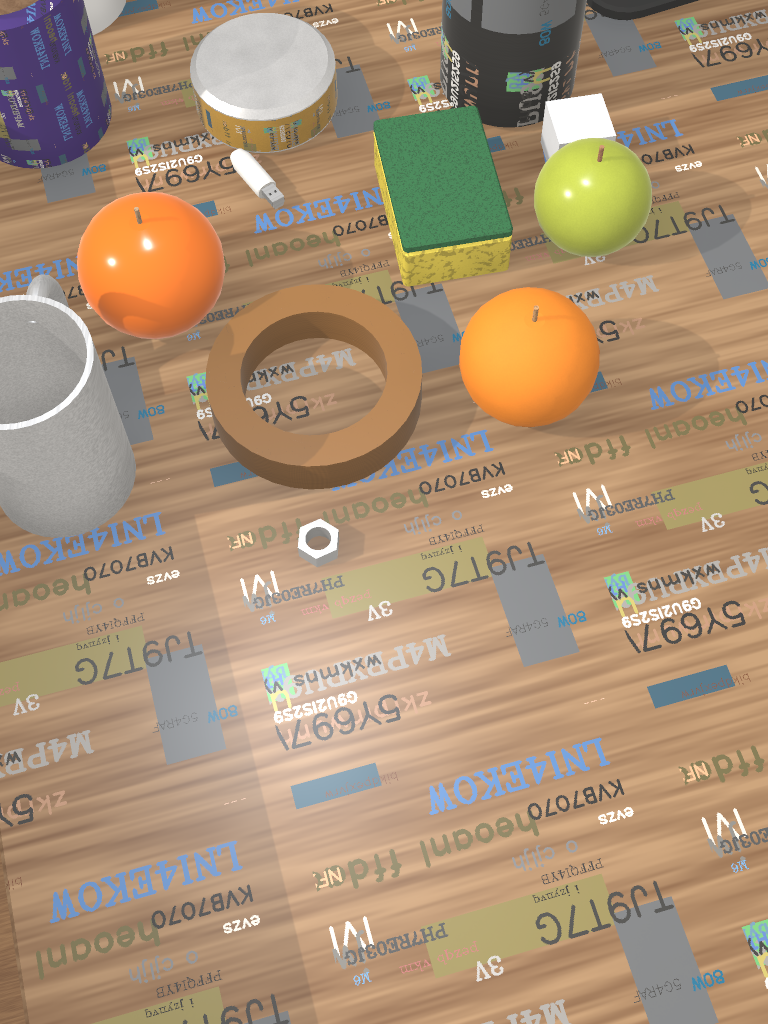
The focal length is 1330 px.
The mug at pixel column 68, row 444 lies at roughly 0.606 m from the camera.
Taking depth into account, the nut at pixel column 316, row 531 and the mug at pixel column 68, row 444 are 0.131 m apart.
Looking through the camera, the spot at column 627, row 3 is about 0.827 m away.
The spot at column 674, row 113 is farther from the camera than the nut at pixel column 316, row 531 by 0.132 m.
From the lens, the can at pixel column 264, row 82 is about 0.767 m away.
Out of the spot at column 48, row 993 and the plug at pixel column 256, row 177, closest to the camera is the spot at column 48, row 993.
